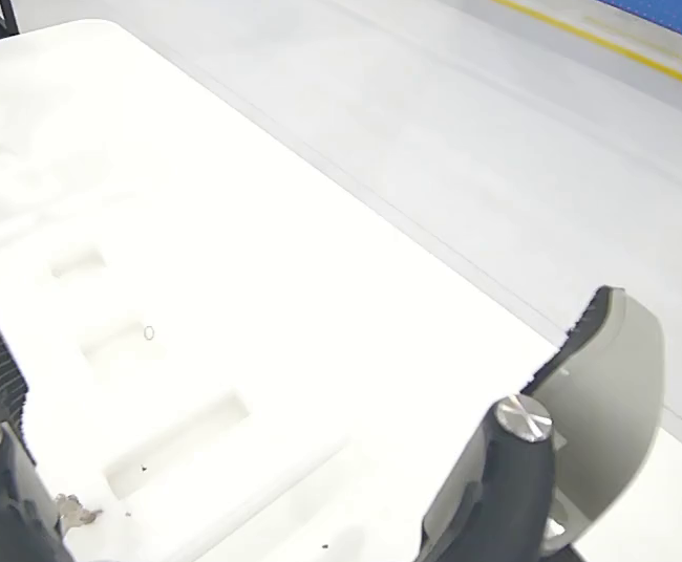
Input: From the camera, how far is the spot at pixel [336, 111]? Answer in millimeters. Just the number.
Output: 1817
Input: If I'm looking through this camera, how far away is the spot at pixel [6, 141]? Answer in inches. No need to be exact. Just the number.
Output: 20
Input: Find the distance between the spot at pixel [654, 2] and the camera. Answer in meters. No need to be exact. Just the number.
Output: 2.38
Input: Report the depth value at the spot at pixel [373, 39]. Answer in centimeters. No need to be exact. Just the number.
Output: 223
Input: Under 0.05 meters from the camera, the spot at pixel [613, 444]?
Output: no
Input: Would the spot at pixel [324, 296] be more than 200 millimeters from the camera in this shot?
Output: yes
